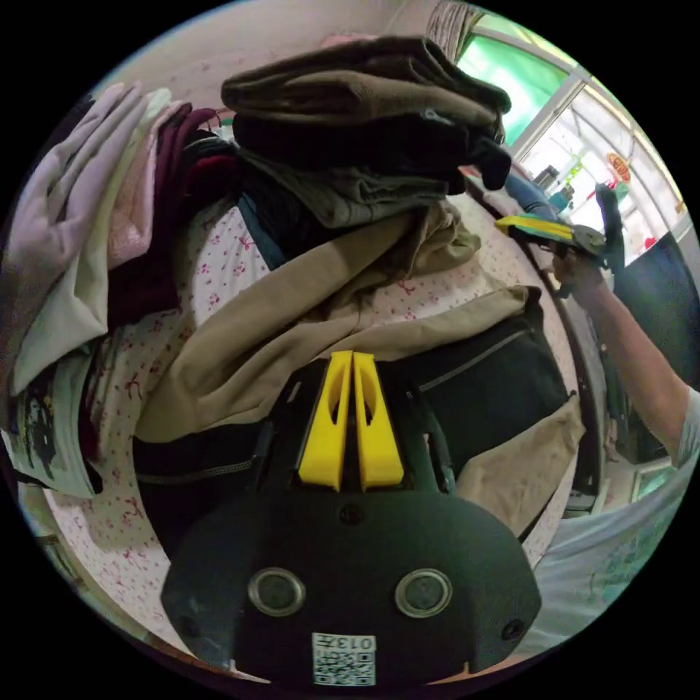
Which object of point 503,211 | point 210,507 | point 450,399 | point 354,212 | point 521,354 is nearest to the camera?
point 210,507

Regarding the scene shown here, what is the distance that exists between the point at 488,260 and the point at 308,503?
21.96 inches

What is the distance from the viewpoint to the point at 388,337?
8.50 inches

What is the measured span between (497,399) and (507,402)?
0.092ft

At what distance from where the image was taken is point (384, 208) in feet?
0.742

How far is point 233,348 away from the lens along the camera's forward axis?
0.559 ft

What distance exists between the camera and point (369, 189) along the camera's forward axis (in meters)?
0.203

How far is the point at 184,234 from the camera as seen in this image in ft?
0.760

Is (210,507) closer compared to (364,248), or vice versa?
(210,507)

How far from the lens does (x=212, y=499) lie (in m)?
0.144

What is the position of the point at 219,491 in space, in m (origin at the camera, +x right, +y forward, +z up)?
(-0.133, 0.151, -0.136)

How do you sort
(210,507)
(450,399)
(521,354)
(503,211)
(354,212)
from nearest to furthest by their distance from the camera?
1. (210,507)
2. (354,212)
3. (450,399)
4. (521,354)
5. (503,211)

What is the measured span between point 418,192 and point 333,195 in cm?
14.2

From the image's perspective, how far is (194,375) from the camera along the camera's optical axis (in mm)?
147

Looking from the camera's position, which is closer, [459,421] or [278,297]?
[278,297]

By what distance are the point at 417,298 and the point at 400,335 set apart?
10.9cm

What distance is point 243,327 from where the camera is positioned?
6.89 inches

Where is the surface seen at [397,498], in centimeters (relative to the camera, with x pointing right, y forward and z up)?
(1.3, 4.9, -4.1)

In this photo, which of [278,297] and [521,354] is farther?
[521,354]

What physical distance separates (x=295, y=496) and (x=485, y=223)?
29.82 inches

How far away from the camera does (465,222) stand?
1.415 feet

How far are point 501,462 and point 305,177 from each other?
1.529 feet

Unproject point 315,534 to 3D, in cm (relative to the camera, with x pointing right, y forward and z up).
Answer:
(-1.0, 4.1, -4.7)
